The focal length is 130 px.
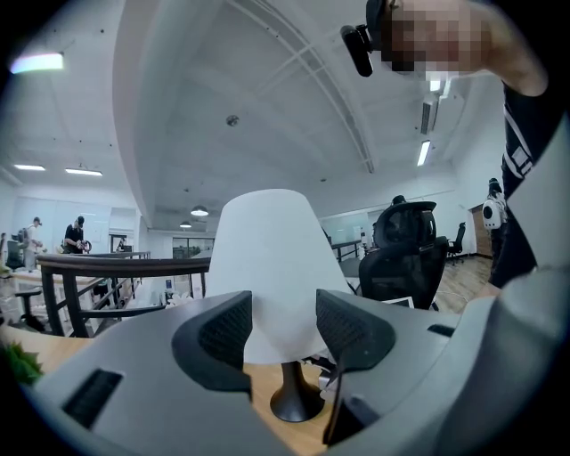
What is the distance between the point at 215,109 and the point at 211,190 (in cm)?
342.4

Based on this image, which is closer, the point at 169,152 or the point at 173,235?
the point at 169,152

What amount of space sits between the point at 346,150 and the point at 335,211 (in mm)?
2469

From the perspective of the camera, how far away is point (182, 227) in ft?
18.741

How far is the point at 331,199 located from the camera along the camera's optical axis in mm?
5490

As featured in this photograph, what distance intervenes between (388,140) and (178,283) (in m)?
10.599

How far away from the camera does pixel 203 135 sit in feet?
8.472

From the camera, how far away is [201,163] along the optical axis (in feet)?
11.359

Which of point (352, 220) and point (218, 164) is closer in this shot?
point (218, 164)

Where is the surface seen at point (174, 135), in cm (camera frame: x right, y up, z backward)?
(-263.3, 217.7, -229.0)

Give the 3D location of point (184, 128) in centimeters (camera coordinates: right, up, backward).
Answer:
(-227.4, 224.1, -222.8)

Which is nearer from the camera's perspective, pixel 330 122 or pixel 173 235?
pixel 330 122

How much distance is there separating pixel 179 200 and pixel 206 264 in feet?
20.983

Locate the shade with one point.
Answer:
[267,257]

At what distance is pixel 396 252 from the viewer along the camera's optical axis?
15.80 inches

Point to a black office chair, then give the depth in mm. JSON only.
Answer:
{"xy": [405, 254], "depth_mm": 394}

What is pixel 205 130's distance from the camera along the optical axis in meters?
2.460

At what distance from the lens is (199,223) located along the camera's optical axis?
6245mm

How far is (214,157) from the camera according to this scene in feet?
10.996
